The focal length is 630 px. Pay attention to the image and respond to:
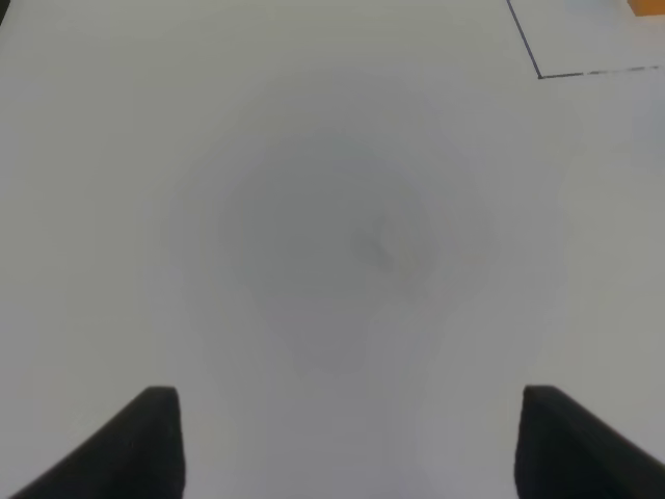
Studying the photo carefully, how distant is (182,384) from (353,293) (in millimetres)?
114

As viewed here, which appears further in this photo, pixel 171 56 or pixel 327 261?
pixel 171 56

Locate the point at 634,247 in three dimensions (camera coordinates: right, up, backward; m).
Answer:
(0.191, -0.001, -0.402)

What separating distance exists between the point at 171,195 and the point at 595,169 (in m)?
0.293

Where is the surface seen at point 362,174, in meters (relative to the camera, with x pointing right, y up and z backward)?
(0.022, 0.051, -0.444)

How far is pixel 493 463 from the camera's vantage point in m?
0.329

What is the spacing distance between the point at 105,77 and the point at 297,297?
0.257m

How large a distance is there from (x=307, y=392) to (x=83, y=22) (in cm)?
38.6

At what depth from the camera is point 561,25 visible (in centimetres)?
52.8

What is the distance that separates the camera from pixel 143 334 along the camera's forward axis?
0.378 meters

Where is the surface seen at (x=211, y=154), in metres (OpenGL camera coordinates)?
(-0.087, 0.067, -0.458)

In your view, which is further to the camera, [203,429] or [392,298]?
[392,298]

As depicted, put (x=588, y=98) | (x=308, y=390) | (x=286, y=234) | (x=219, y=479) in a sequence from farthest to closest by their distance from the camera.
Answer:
(x=588, y=98) > (x=286, y=234) > (x=308, y=390) > (x=219, y=479)

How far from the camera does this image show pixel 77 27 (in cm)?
53.9

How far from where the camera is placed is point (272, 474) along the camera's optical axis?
32.9cm

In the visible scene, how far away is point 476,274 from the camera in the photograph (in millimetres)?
394

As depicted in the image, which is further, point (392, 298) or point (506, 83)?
point (506, 83)

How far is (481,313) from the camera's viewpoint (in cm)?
37.9

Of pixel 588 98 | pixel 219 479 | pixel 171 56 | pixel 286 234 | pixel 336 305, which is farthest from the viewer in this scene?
pixel 171 56

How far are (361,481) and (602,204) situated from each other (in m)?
0.241

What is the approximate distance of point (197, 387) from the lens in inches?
14.08

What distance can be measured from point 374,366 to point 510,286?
0.100 metres

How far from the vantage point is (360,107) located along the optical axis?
1.580 feet
